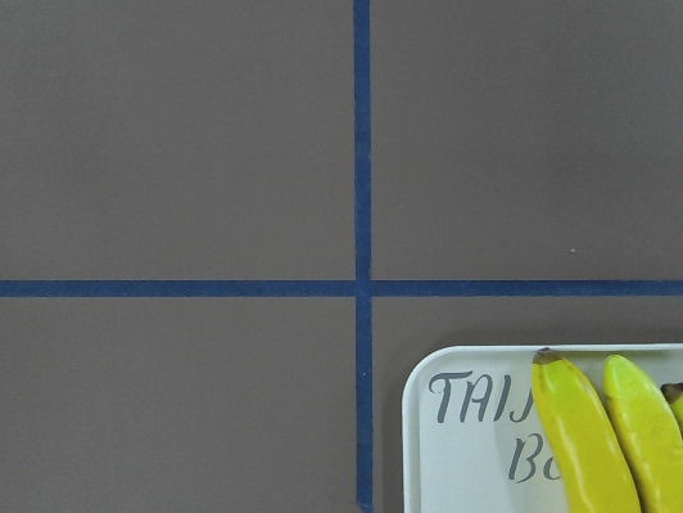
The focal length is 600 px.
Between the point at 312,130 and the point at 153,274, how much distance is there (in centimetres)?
12.9

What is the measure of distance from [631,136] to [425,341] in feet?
0.581

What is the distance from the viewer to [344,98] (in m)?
0.362

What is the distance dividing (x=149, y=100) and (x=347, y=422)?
0.743ft

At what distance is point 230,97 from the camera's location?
362 millimetres

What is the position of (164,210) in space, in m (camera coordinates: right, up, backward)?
(-0.106, 0.028, -0.362)

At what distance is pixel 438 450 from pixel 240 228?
7.08 inches

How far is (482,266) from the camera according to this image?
0.361m

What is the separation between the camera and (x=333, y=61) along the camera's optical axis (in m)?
0.363

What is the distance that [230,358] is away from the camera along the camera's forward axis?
36.1 cm

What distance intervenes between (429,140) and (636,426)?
204 millimetres

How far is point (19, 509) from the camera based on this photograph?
360 millimetres

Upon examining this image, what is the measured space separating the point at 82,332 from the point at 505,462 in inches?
10.52

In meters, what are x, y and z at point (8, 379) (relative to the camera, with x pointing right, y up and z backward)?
(-0.199, -0.074, -0.361)

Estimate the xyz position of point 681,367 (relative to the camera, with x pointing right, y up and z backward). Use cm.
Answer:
(21.0, -6.8, -36.2)

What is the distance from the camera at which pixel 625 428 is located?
33.6 centimetres

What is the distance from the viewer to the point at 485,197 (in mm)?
362

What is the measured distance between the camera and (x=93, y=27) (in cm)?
36.3
